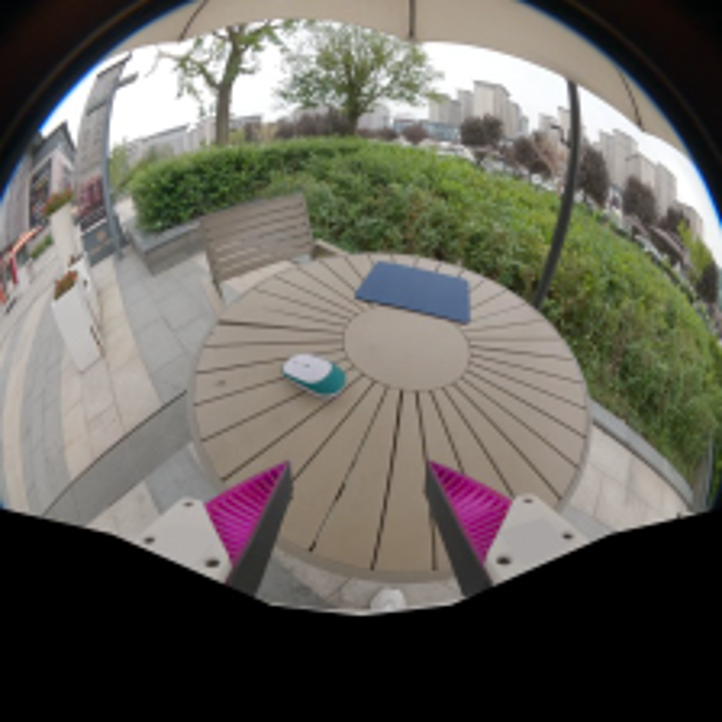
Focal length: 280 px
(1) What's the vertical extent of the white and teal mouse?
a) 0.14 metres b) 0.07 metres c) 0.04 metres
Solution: c
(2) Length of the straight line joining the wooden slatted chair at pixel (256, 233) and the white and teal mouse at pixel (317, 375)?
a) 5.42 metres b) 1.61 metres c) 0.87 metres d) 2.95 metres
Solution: c
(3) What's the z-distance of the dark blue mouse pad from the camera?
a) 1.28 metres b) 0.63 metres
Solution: b
